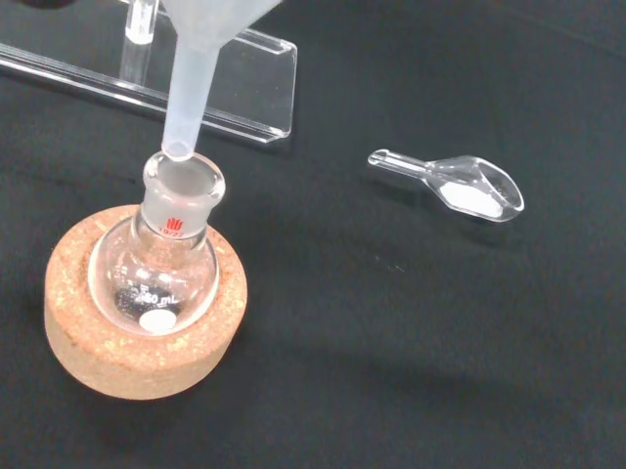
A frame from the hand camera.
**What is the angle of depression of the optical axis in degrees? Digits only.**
47

